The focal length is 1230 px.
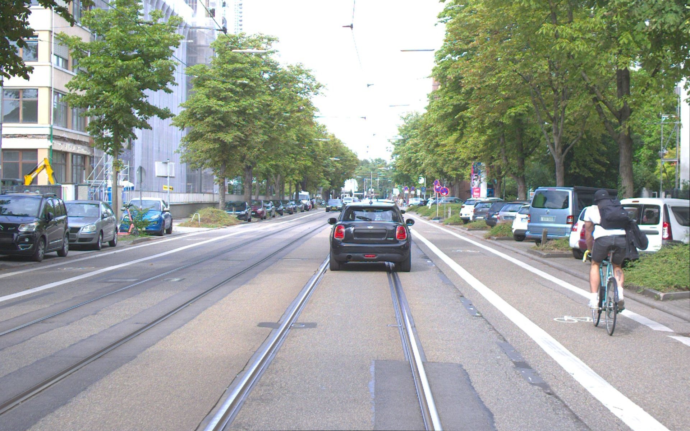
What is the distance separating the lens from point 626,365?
1179 centimetres

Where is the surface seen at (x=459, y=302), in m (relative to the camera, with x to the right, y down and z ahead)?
(1.71, 1.34, 18.12)

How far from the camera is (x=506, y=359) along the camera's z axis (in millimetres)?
11980

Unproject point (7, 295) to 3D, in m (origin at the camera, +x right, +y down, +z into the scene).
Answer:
(-5.23, 1.30, 19.24)

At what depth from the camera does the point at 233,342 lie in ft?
42.3

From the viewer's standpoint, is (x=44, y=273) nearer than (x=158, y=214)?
Yes

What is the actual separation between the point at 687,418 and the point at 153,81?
114ft

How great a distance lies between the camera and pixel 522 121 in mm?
62738

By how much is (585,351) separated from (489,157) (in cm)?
6507

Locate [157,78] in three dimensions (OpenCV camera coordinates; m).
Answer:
(-6.31, -4.48, 41.96)

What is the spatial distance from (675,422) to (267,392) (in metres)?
3.12

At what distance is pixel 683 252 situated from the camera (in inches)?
862

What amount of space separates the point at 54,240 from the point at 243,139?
42.7 metres

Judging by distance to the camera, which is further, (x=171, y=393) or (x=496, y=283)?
(x=496, y=283)

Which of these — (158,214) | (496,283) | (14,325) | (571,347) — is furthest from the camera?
(158,214)

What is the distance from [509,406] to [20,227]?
21.8 meters

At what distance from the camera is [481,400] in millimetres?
9493

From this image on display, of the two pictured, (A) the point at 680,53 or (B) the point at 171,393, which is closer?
(B) the point at 171,393

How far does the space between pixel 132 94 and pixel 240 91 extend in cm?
3162

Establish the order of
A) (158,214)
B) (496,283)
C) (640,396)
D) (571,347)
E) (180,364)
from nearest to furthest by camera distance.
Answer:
1. (640,396)
2. (180,364)
3. (571,347)
4. (496,283)
5. (158,214)

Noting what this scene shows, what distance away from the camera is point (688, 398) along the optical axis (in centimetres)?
998

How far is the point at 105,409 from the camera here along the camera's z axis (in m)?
8.72

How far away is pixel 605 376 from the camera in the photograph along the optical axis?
1115 cm
